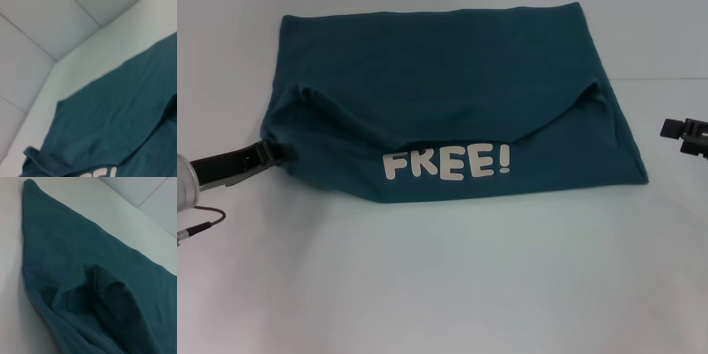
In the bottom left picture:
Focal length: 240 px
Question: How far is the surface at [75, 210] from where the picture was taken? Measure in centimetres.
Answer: 52.0

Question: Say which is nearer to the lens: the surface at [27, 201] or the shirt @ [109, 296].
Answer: shirt @ [109, 296]

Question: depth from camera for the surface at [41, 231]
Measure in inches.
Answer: 14.5

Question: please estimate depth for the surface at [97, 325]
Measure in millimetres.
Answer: 311

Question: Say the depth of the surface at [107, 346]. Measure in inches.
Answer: 11.4

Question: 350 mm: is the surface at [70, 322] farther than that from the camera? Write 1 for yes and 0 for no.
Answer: 0

